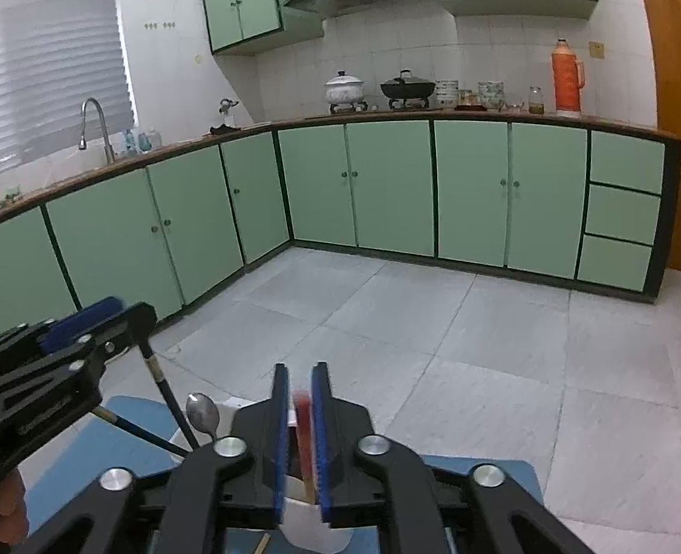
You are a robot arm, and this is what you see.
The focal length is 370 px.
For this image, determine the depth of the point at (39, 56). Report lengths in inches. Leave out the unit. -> 45.8
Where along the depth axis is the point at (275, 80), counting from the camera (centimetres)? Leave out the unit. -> 248.0
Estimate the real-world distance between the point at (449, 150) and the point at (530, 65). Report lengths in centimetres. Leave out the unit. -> 81.4
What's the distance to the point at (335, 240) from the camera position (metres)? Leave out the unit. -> 2.194
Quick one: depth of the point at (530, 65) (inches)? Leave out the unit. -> 64.0
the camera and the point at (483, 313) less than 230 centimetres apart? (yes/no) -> yes
